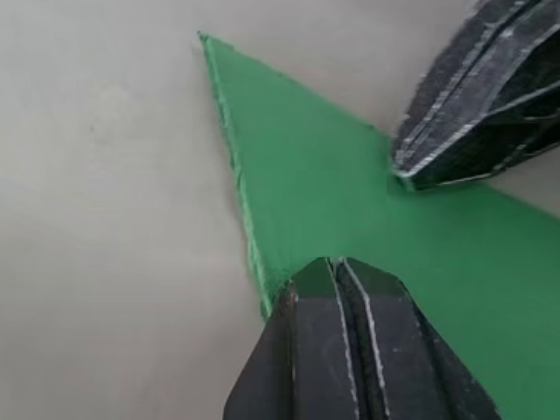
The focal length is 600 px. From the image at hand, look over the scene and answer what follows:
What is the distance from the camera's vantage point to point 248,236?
112 millimetres

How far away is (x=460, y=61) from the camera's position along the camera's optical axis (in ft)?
0.346

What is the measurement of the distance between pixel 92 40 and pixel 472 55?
9.3 cm

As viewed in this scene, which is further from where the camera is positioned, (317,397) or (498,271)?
(498,271)

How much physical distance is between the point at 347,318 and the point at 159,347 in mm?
44

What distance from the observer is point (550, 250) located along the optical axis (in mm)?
114

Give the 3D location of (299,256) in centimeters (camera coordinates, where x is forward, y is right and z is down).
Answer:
(10.5, 0.3, 0.8)

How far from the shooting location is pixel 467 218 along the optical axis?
4.51 inches

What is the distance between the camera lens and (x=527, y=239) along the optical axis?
114 millimetres

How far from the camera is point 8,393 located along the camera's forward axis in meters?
0.098

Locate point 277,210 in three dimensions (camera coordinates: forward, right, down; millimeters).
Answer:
(111, 0, 0)

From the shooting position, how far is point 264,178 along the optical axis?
115mm

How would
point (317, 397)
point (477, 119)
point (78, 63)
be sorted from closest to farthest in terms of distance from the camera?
point (317, 397)
point (477, 119)
point (78, 63)

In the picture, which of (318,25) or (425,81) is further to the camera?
(318,25)

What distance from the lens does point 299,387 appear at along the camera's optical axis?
2.46 inches

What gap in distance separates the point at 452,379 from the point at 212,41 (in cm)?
10.6

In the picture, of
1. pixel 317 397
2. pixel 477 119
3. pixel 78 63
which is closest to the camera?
pixel 317 397

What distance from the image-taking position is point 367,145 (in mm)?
123

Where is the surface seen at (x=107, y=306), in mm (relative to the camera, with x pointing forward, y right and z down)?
(107, -31, 17)

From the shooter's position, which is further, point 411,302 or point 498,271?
point 498,271

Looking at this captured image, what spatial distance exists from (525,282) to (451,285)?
0.59 inches
